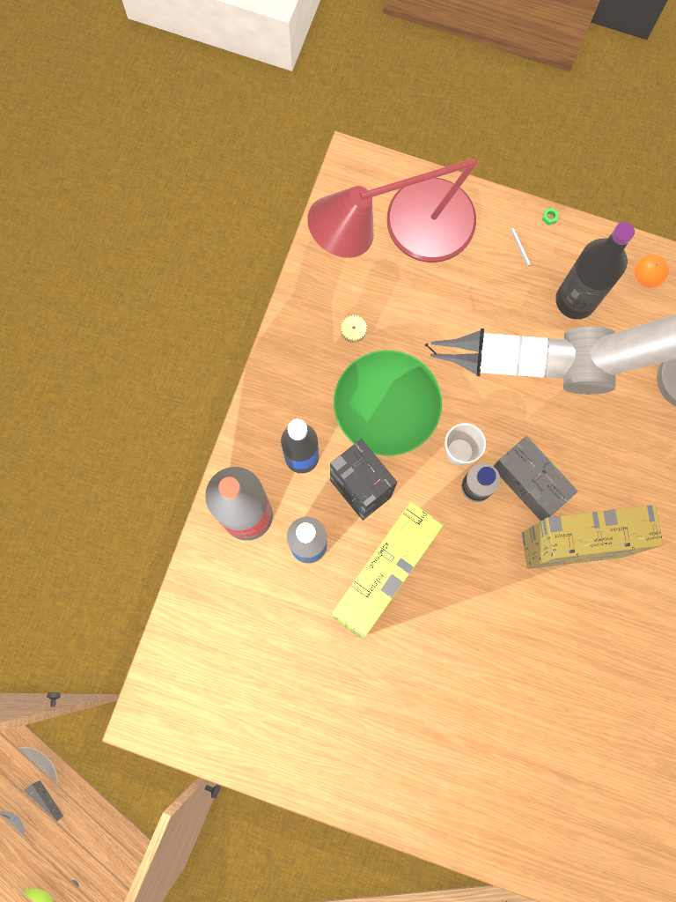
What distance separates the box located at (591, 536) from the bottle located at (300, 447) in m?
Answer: Close to 0.47 m.
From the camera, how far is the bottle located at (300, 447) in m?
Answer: Estimated at 1.55 m.
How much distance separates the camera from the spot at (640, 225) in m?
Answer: Its depth is about 2.74 m.
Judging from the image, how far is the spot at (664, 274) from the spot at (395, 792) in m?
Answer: Around 1.01 m.
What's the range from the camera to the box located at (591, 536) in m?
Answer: Depth: 1.49 m.
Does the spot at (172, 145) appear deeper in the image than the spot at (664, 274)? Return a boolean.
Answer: true
